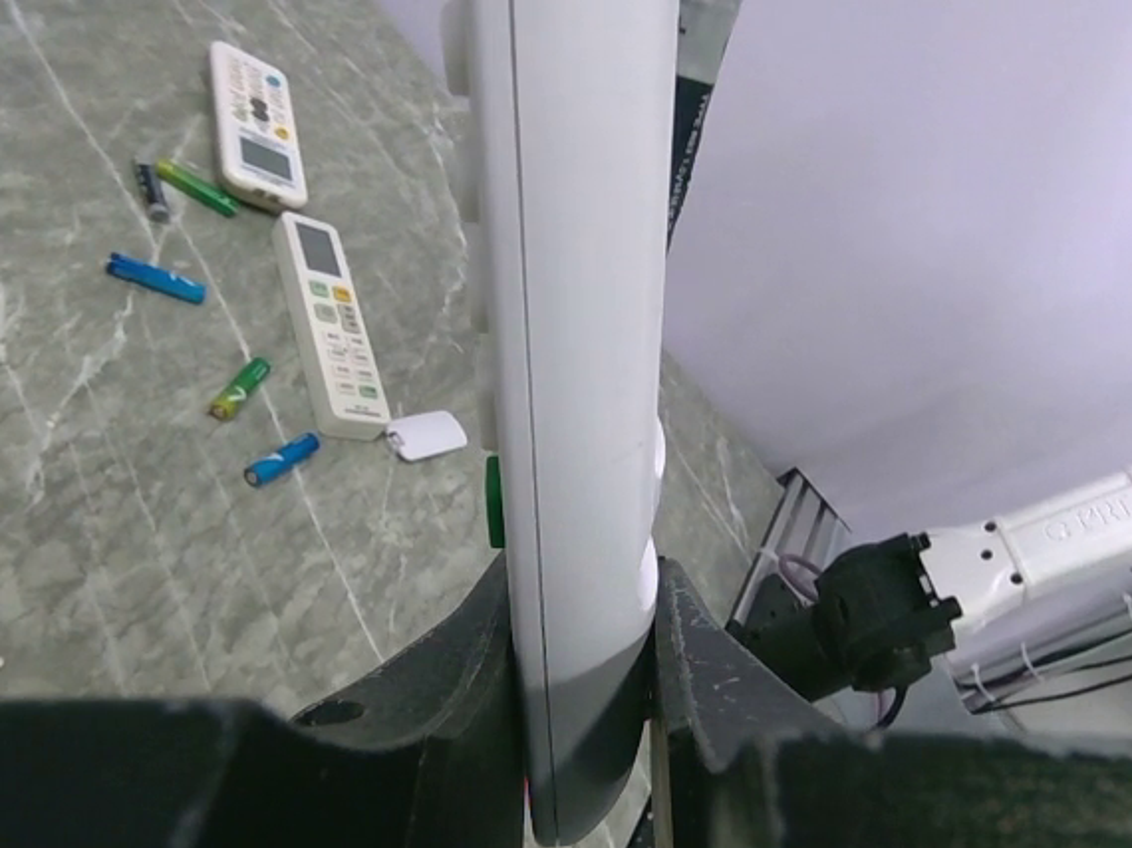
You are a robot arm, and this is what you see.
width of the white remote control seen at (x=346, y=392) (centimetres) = 4
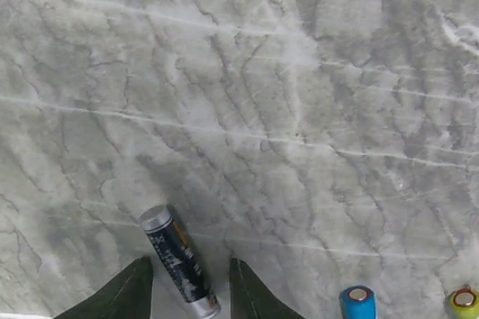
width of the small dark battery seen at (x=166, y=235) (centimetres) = 1
